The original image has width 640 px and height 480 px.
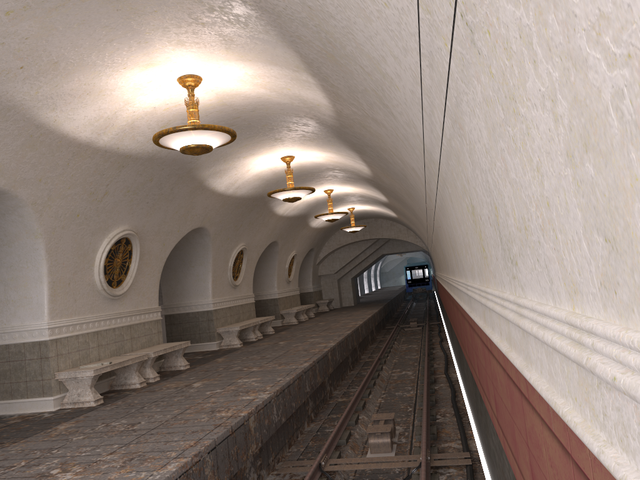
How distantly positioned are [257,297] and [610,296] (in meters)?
19.1

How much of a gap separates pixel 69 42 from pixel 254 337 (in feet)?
34.2

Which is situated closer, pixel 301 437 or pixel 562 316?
pixel 562 316

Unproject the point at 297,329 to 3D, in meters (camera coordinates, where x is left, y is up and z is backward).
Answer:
(0.68, -2.75, -17.11)

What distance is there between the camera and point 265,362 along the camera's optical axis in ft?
33.6

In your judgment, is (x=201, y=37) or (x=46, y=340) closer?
(x=201, y=37)

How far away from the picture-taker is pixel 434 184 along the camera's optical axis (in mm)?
4709

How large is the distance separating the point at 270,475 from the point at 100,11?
564 centimetres

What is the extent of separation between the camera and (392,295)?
36.1m

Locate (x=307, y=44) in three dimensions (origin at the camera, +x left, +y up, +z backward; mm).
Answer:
(112, 1704, -4836)

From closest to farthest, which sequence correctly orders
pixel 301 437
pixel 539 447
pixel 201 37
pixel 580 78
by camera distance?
pixel 580 78 → pixel 539 447 → pixel 201 37 → pixel 301 437

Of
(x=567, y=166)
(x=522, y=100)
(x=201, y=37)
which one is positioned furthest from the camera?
(x=201, y=37)

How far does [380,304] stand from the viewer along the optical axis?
26570mm

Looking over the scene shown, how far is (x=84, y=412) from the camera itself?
7306mm

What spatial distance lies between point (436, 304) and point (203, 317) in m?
27.1

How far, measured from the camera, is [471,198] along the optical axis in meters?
2.57

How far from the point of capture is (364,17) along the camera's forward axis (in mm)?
2992

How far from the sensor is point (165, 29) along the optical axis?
5.47 meters

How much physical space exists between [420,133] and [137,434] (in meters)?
4.25

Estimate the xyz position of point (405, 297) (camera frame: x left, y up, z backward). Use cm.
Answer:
(-750, -508, -4873)

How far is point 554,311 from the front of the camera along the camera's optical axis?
124 cm

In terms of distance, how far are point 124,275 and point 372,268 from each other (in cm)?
4519

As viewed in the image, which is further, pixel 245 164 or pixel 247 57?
pixel 245 164
